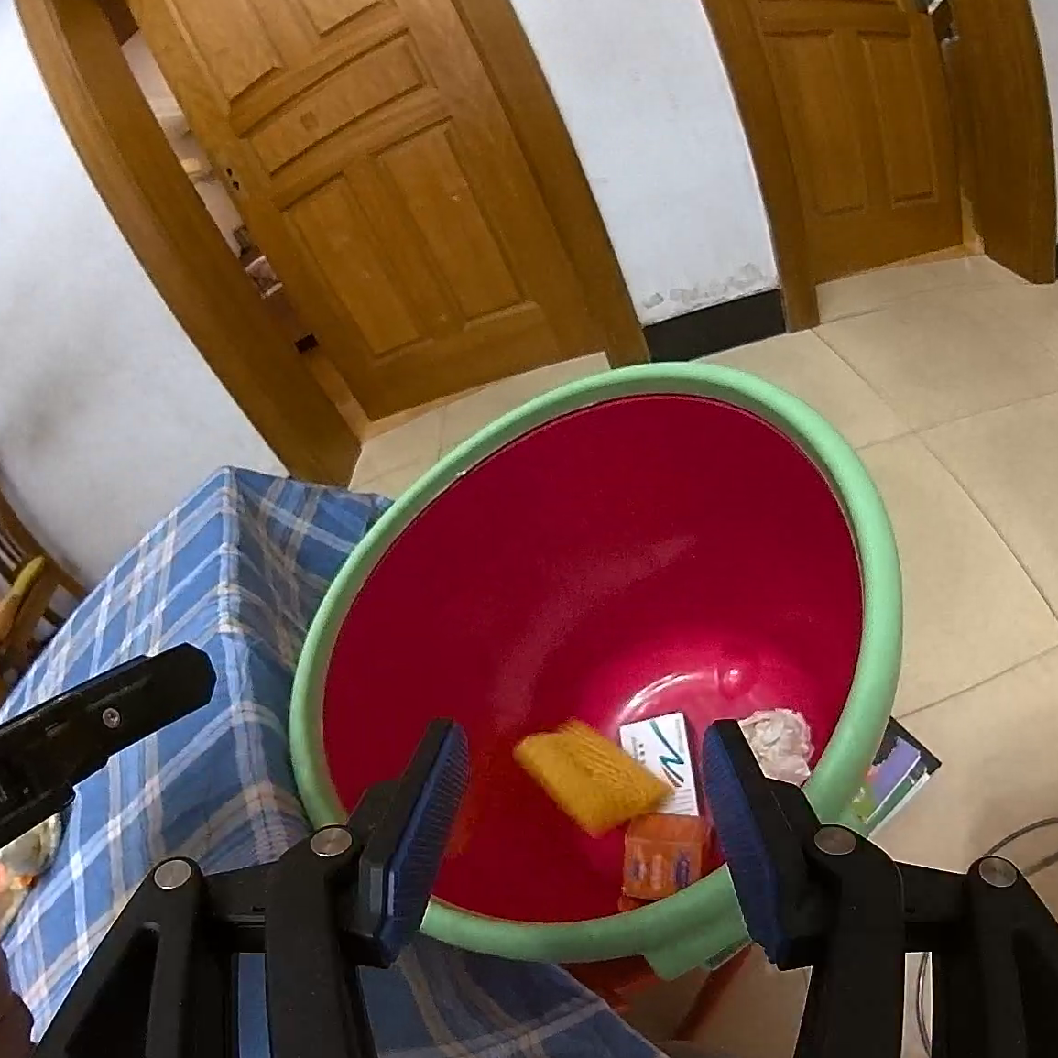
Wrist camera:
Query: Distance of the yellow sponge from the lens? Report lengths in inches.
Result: 14 inches or so.
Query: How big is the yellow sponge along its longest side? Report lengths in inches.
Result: 3 inches or so.
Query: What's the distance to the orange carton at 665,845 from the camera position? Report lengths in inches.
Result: The depth is 12 inches.
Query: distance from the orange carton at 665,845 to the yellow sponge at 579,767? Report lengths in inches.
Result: Just about 3 inches.
